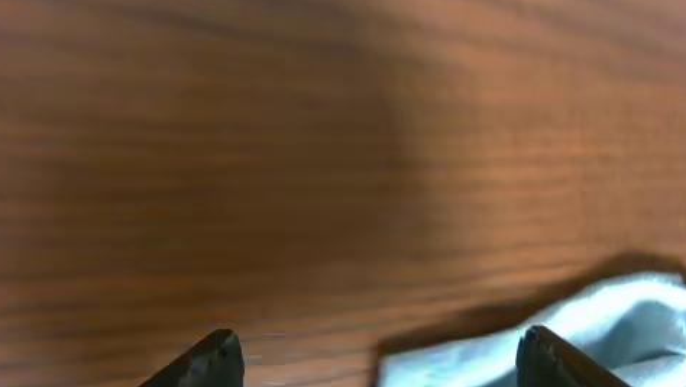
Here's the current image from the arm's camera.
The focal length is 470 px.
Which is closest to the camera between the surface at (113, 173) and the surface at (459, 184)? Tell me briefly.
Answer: The surface at (113, 173) is closest.
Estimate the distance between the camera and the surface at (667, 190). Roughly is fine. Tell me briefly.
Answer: I'd say 169 mm.
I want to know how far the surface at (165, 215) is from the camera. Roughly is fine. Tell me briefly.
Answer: 119 mm from the camera.
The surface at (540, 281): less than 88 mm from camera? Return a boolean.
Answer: false
